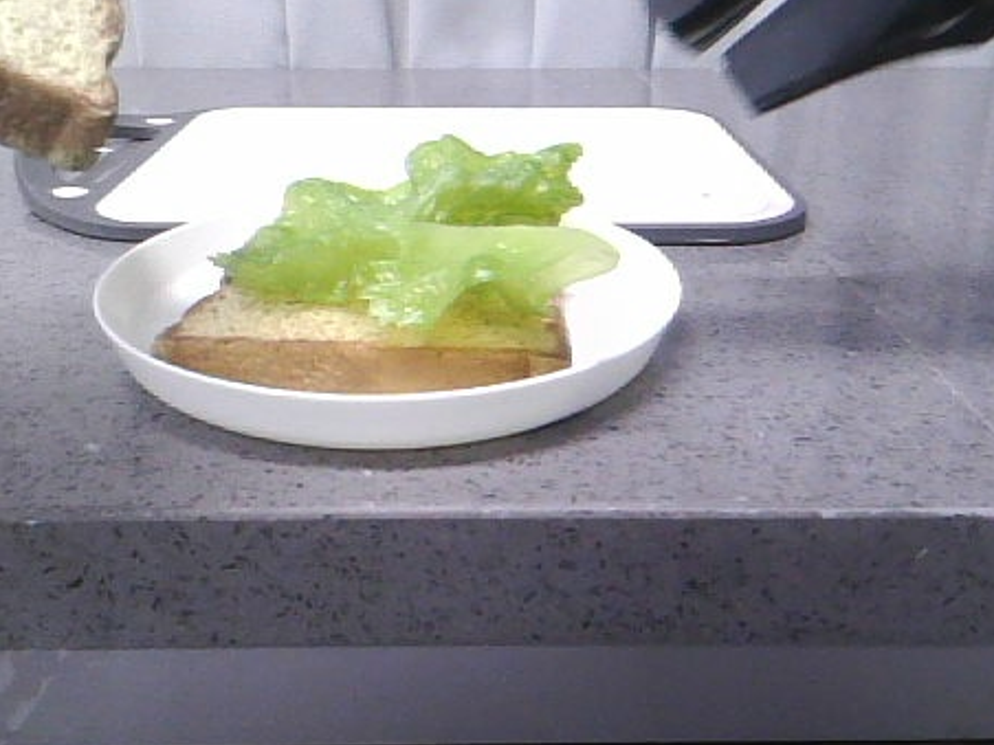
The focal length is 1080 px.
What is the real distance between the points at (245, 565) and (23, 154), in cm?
10.9
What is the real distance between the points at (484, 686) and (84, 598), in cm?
11.1
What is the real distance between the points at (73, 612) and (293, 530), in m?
0.061
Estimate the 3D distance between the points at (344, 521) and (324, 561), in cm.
1.2
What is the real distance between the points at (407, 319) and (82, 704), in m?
0.142
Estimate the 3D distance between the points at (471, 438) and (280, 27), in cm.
64.1
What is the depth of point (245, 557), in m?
0.262
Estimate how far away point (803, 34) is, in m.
0.347
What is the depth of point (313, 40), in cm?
83.5
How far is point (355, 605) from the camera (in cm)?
26.8
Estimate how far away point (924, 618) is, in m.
0.271
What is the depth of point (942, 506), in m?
0.260
